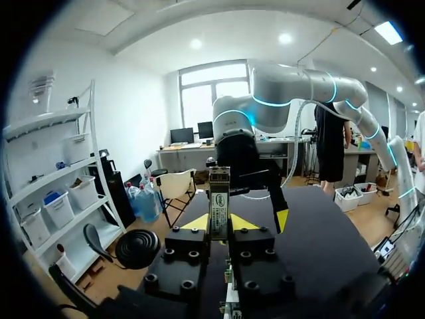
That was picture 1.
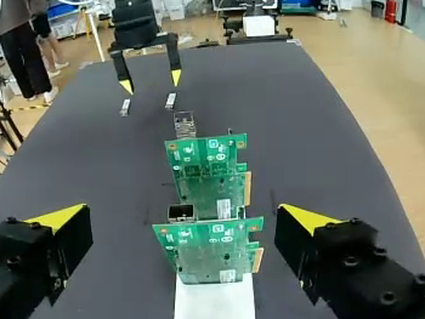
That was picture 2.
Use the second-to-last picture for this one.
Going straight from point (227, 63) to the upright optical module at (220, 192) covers 3.39 m.
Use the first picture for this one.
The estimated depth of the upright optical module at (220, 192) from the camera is 0.11 m.
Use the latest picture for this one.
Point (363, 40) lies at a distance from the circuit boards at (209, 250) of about 3.15 m.
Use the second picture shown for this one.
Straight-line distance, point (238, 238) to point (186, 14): 3.68 m.
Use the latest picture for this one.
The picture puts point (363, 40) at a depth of 2.37 m.
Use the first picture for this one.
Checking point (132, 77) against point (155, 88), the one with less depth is point (132, 77).
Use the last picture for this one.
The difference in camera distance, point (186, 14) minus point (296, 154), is 2.80 m.
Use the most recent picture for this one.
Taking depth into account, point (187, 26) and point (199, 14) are 0.49 m apart.
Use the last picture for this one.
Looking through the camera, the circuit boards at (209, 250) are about 0.17 m away.
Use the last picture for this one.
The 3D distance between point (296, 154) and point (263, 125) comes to 0.08 m.
